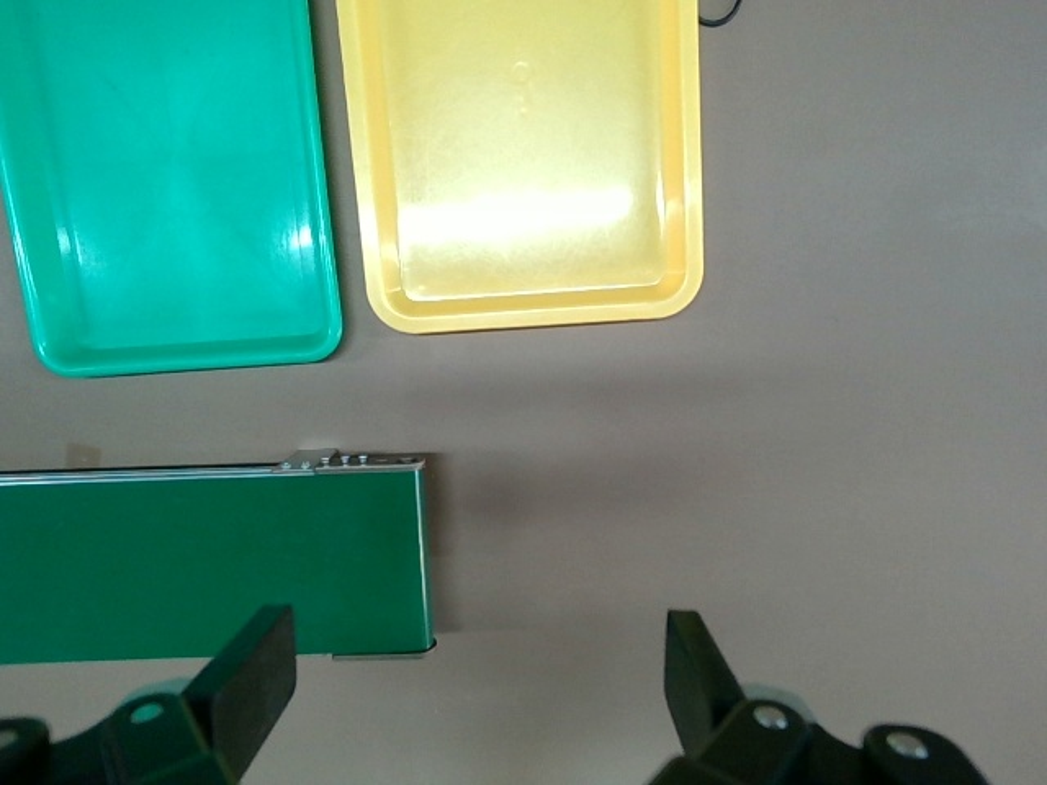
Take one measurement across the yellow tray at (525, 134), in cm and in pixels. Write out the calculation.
Real span ≈ 26.3 cm
Opposite edges: (355, 166), (699, 159)
Span in the image = √((699 - 355)² + (166 - 159)²) = 344 px
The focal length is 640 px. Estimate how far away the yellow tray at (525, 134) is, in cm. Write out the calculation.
Depth = focal length · real span / span in the image = 640 · 26.3 / 344 = 48.9 cm
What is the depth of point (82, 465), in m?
0.551
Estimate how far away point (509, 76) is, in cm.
49.5
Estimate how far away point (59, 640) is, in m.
0.499
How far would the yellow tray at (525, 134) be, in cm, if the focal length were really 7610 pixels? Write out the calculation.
Depth = focal length · real span / span in the image = 7610 · 26.3 / 344 = 581.8 cm
